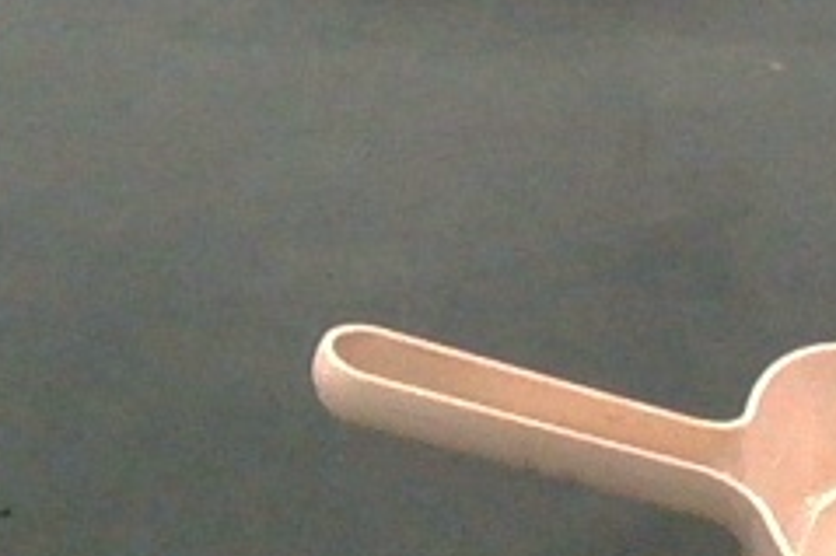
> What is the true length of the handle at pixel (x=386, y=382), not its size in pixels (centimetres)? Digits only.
11.2
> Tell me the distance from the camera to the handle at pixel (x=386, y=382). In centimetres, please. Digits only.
36.7
